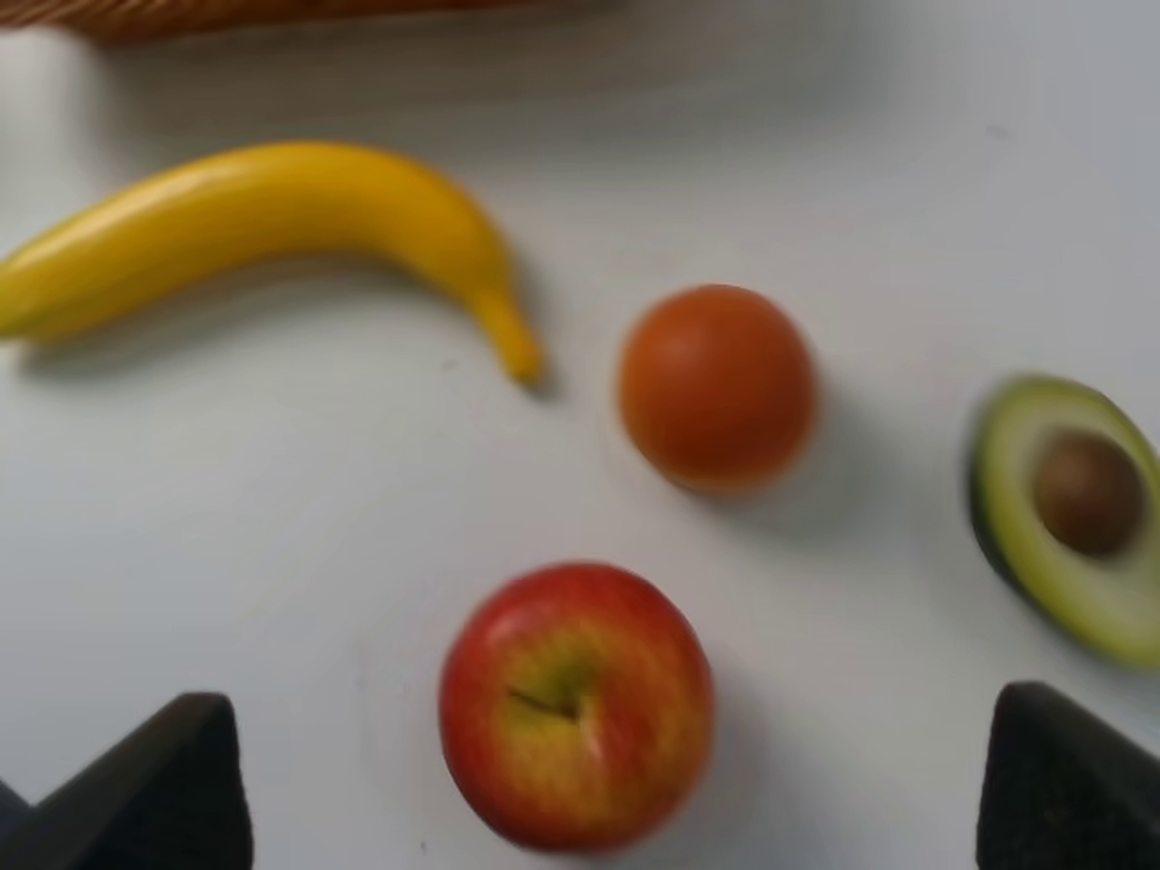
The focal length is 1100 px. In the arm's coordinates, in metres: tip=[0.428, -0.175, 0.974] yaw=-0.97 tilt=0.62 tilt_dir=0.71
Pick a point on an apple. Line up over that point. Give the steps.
Apple: at (577, 680)
Spot straight below the gripper: (621, 691)
Offset right in the picture ≈ -0.011 m
Offset up in the picture ≈ 0.003 m
Picture right, in the arm's axes = (cos(yaw), sin(yaw)) = (cos(-0.97), sin(-0.97)) = (0.565, -0.825)
Picture up, in the arm's axes = (-sin(yaw), cos(yaw)) = (0.825, 0.565)
Move = offset right × picture right + offset up × picture up = -0.011 × (0.565, -0.825) + 0.003 × (0.825, 0.565) = (-0.004, 0.011) m
New position = tip + move = (0.428, -0.175) + (-0.004, 0.011) = (0.424, -0.164) m
Length of the move = √((-0.004)² + 0.011²) = 0.012 m
Already lined up (within 0.02 m)? 0.012 < 0.02, so yes
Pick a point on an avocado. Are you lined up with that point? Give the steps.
Avocado: at (1061, 470)
Spot straight below the gripper: (621, 691)
Offset right in the picture ≈ 0.135 m
Offset up in the picture ≈ 0.065 m
Picture right, in the arm's axes = (cos(yaw), sin(yaw)) = (cos(-0.97), sin(-0.97)) = (0.565, -0.825)
Picture up, in the arm's axes = (-sin(yaw), cos(yaw)) = (0.825, 0.565)
Move = offset right × picture right + offset up × picture up = 0.135 × (0.565, -0.825) + 0.065 × (0.825, 0.565) = (0.130, -0.075) m
New position = tip + move = (0.428, -0.175) + (0.130, -0.075) = (0.558, -0.250) m
Length of the move = √(0.130² + (-0.075)²) = 0.150 m
Lined up (within 0.02 m)? 0.150 ≥ 0.02, so no
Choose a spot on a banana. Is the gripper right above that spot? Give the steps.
Banana: at (211, 216)
Spot straight below the gripper: (621, 691)
Offset right in the picture ≈ -0.139 m
Offset up in the picture ≈ 0.160 m
Picture right, in the arm's axes = (cos(yaw), sin(yaw)) = (cos(-0.97), sin(-0.97)) = (0.565, -0.825)
Picture up, in the arm's axes = (-sin(yaw), cos(yaw)) = (0.825, 0.565)
Move = offset right × picture right + offset up × picture up = -0.139 × (0.565, -0.825) + 0.160 × (0.825, 0.565) = (0.053, 0.205) m
New position = tip + move = (0.428, -0.175) + (0.053, 0.205) = (0.481, 0.030) m
Length of the move = √(0.053² + 0.205²) = 0.212 m
Lined up (within 0.02 m)? 0.212 ≥ 0.02, so no
